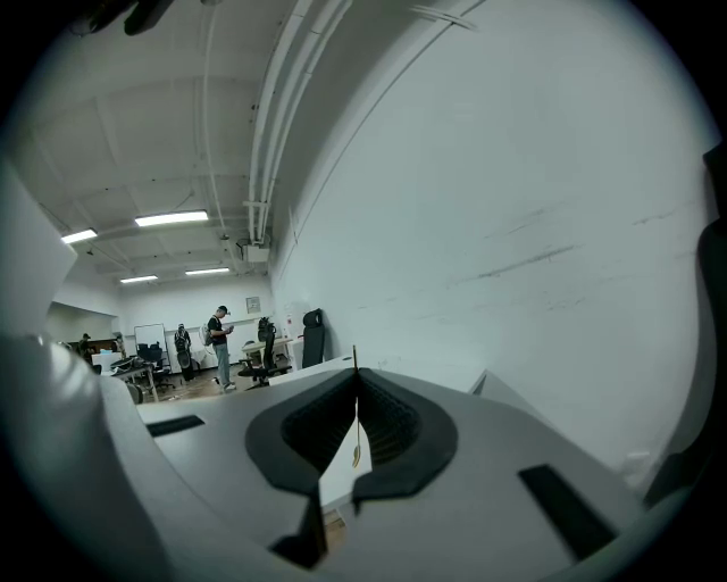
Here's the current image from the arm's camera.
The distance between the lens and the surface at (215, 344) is 300 cm.
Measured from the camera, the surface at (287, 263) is 291 cm away.
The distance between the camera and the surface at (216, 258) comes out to 421 cm.
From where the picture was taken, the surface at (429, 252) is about 64 cm away.
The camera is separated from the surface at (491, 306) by 47 cm.
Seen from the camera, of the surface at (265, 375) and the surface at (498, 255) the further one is the surface at (265, 375).
